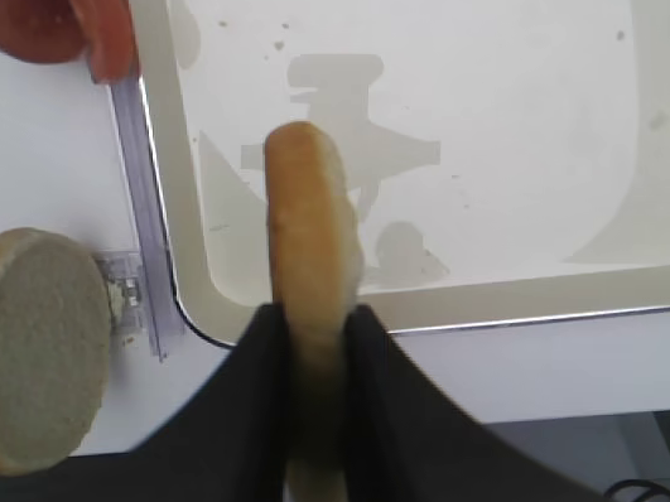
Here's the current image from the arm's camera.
[request] Judge whether the point at (409, 20) lies more than 10 centimeters away from the camera. (Y/N)
[reply] Y
[request] Depth to the point at (216, 472), please. (in cm)
[reply] It's 6.5 centimeters away.
[request] Between the point at (485, 463) and the point at (458, 165), which is further from where the shot was taken?
[reply] The point at (458, 165) is further.
